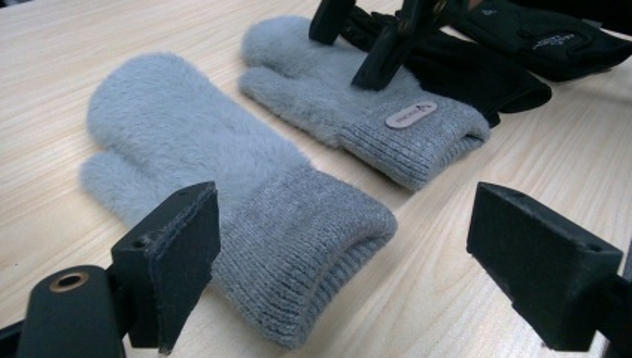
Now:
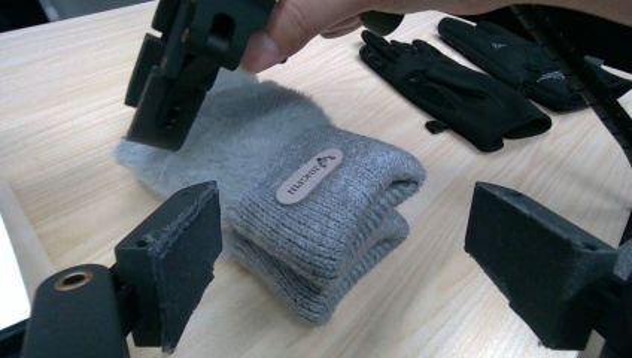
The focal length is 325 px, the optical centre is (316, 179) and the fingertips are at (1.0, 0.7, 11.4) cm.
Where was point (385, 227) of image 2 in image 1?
[367, 222]
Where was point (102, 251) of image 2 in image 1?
[36, 273]
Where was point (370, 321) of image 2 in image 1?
[356, 337]
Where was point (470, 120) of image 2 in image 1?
[462, 95]
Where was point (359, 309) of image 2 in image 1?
[344, 323]
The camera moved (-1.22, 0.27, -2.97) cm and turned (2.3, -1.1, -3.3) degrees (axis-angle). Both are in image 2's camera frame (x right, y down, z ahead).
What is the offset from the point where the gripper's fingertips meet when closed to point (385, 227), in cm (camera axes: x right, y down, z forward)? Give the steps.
Match in image 1: (367, 222)
Lens distortion: small
Corrected for the turn = (367, 222) rotated by (-2.3, 1.1, 3.3) degrees = (371, 239)
Disparity in x = 371 - 385 = -14 px
Pixels from centre = 371 - 316 = 55 px
Depth = (focal length · move right - pixels from centre · move ahead) / disparity = (325 · (-1.22) - 55 · (-2.97)) / (-14) = (-396.5 - (-163.35)) / (-14) = -233.15 / (-14) = 16.7 cm
Right of the camera = (x - centre x) · depth / focal length = (385 - 316) · 16.7 / 325 = 3.5 cm
Down from the camera = (y - centre y) · depth / focal length = (227 - 179) · 16.7 / 325 = 2.5 cm
From the fingertips = (right, down, depth) - fingertips = (3.5, 2.5, 16.7) - (1.0, 0.7, 11.4) = (2.5, 1.8, 5.3) cm
Is that point where the fingertips would close? no
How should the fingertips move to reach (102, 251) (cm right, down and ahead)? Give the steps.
Match in image 1: (36, 273)
Lens distortion: small
Corrected for the turn = (36, 273) rotated by (-2.3, 1.1, 3.3) degrees = (38, 270)
Disparity in x = 38 - 102 = -64 px
Pixels from centre = 38 - 316 = -278 px
Depth = (focal length · move right - pixels from centre · move ahead) / disparity = (325 · (-1.22) - (-278) · (-2.97)) / (-64) = (-396.5 - 825.66) / (-64) = -1222.16 / (-64) = 19.1 cm
Right of the camera = (x - centre x) · depth / focal length = (102 - 316) · 19.1 / 325 = -12.6 cm
Down from the camera = (y - centre y) · depth / focal length = (251 - 179) · 19.1 / 325 = 4.2 cm
From the fingertips = (right, down, depth) - fingertips = (-12.6, 4.2, 19.1) - (1.0, 0.7, 11.4) = (-13.6, 3.5, 7.7) cm
Is that point where the fingertips would close? no
